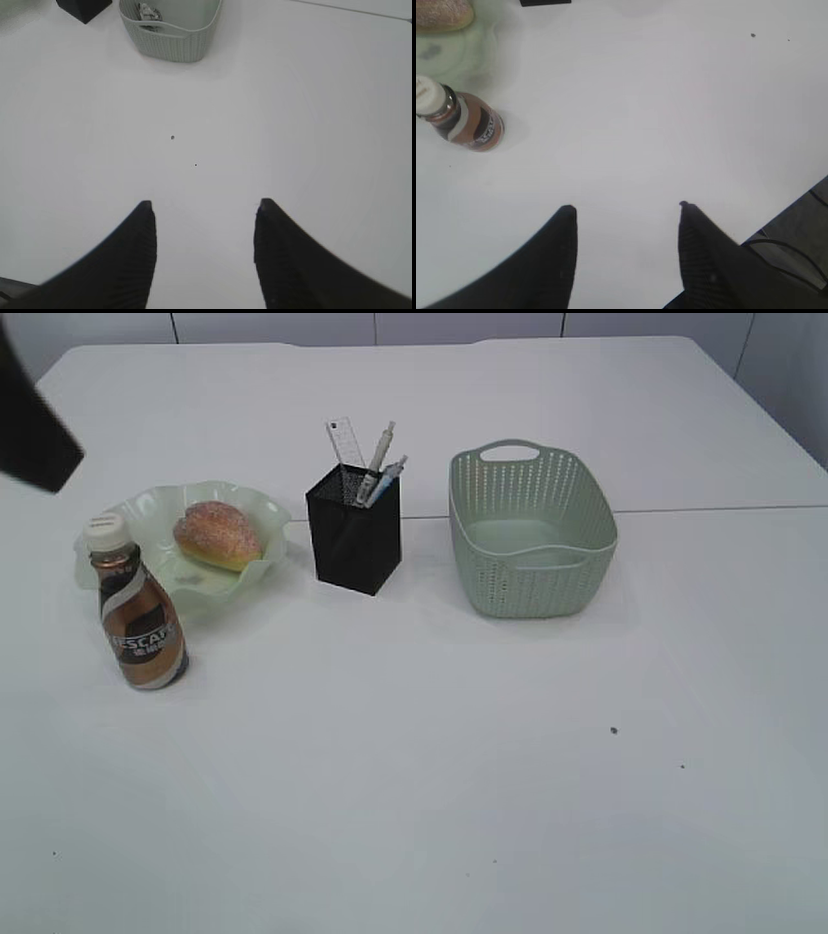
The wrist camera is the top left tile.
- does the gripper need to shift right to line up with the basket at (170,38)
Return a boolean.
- false
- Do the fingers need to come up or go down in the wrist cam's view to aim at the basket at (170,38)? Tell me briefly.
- Camera frame says up.
